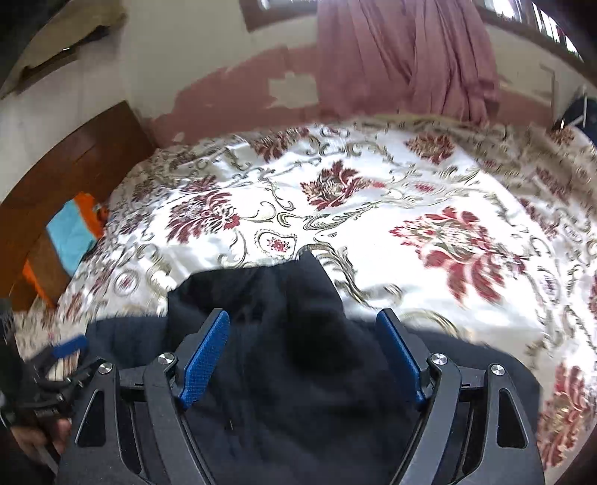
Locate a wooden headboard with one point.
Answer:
[75, 164]

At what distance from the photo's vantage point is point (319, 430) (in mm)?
138

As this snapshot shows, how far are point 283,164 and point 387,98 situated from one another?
0.47 meters

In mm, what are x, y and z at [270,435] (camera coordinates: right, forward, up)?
(-26, 155, -163)

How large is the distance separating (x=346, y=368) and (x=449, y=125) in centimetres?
74.2

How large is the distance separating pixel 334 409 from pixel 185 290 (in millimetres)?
220

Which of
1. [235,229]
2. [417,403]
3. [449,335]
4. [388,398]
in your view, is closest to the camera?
[417,403]

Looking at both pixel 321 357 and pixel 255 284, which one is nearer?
pixel 321 357

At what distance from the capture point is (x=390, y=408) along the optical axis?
129mm

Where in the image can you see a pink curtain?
[407, 56]

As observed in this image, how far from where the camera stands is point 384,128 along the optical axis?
22.49 inches

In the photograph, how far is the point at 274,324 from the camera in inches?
8.25

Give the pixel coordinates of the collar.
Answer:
(295, 291)

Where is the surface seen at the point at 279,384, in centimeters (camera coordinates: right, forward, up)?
(-1.8, 17.4, -11.4)

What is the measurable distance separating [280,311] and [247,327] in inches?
1.93

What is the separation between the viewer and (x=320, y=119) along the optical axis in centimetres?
81.4

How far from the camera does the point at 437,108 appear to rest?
0.57 meters

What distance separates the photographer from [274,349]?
193 mm

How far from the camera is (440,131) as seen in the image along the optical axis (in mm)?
507

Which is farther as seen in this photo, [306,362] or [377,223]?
[377,223]
